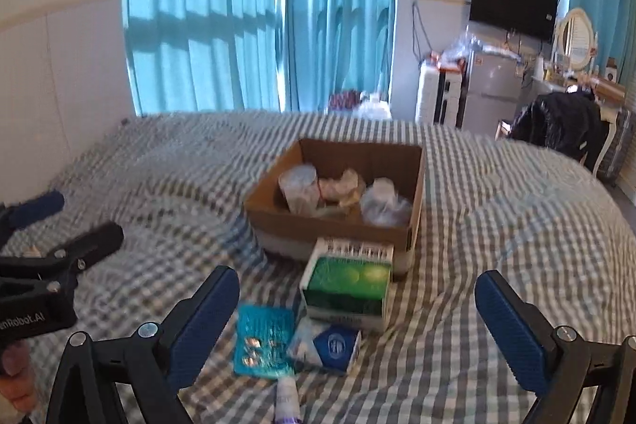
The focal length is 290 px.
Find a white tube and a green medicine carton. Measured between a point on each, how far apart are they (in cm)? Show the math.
White tube: pixel (286, 411), depth ≈ 20.5 cm
Green medicine carton: pixel (347, 277), depth ≈ 29.2 cm
Offset in the image plane ≈ 12.7 cm
Depth offset = 29.2 - 20.5 = 8.7 cm
Total distance = √(offset in the image plane² + depth offset²) = √(12.7² + 8.7²) = 15.4 cm
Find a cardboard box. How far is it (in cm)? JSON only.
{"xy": [286, 234], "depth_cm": 36.1}
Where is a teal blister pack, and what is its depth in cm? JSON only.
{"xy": [265, 330], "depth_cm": 30.5}
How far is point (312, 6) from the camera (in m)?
2.013
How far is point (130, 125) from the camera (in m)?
0.733
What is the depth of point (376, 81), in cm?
234.1
